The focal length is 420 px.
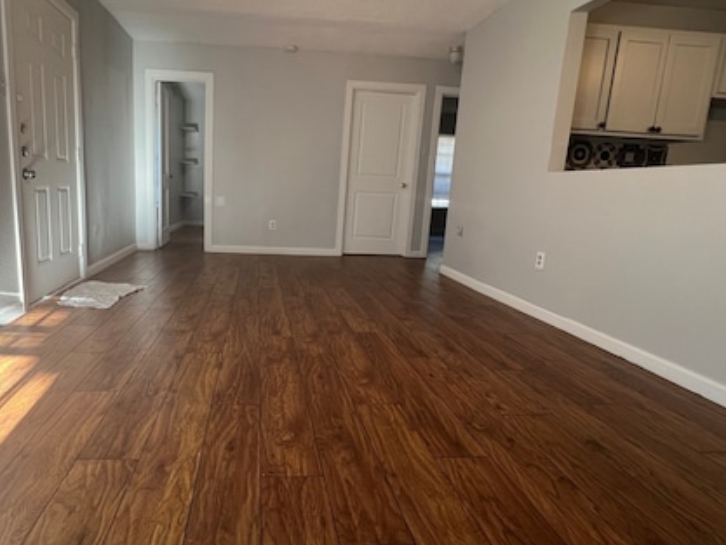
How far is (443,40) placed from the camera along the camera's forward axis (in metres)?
4.49

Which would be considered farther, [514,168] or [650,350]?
[514,168]

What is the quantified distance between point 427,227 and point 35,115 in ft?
13.9

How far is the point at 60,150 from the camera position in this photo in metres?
2.71

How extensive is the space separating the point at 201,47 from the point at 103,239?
8.00ft

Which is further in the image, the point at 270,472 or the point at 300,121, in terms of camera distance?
the point at 300,121

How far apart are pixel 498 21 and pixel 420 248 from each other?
2.58m

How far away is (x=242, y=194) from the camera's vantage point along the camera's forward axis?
488 centimetres

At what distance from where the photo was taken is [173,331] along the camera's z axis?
222 cm

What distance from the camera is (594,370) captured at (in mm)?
2321

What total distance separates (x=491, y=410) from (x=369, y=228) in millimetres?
3794

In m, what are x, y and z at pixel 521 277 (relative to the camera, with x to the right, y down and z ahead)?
(1.10, 0.04, 3.33)

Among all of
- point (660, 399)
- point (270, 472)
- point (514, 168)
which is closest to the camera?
point (270, 472)

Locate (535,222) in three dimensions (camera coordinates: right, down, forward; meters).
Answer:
(1.15, -0.35, 3.20)

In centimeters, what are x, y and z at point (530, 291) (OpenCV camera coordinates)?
(113, 13, 324)

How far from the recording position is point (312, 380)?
1835mm

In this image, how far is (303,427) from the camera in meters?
1.47

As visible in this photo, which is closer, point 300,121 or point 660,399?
point 660,399

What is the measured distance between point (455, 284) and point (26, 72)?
3621 mm

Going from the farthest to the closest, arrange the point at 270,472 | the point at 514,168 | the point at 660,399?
the point at 514,168, the point at 660,399, the point at 270,472

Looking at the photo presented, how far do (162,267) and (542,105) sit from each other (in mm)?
3437

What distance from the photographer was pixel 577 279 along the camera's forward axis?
2.85 meters

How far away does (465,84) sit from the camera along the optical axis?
13.6 feet
